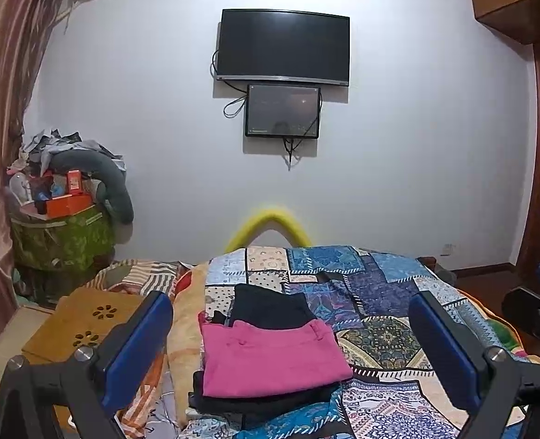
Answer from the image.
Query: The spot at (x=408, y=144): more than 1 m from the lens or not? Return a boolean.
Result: True
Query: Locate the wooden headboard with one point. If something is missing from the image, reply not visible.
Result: not visible
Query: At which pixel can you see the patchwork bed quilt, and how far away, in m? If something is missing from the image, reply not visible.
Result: (x=382, y=424), 0.31 m
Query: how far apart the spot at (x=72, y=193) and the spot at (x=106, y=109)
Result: 0.60 m.
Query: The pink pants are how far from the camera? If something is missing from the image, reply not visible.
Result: 0.47 m.
